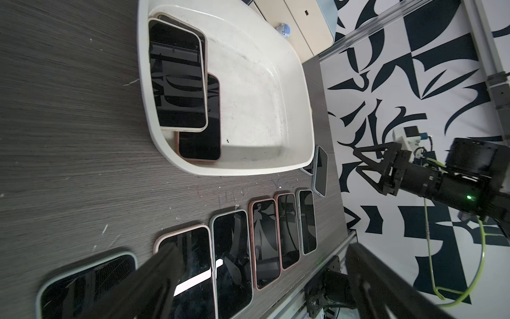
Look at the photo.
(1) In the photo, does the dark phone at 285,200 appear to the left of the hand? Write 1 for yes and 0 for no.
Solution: 0
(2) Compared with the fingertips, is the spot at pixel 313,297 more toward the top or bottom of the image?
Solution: Bottom.
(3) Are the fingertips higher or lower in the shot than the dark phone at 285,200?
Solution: Lower.
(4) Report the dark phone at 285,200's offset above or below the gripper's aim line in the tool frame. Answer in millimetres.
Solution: 195 mm down.
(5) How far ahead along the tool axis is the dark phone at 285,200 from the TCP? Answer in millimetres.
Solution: 270 mm.
